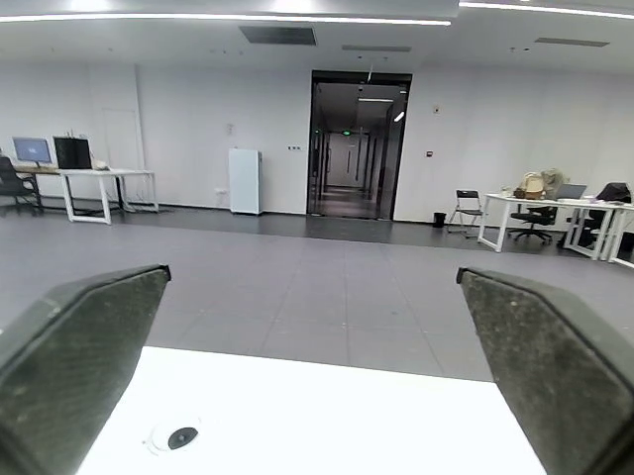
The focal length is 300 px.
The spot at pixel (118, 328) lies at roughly 3 inches from the camera.
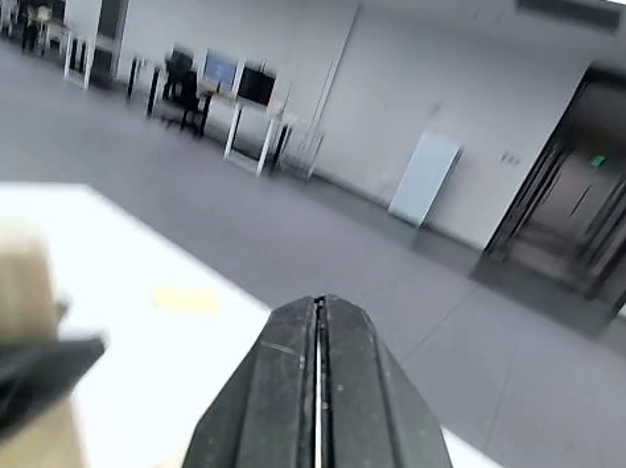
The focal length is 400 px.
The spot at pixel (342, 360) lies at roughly 3 inches from the camera.
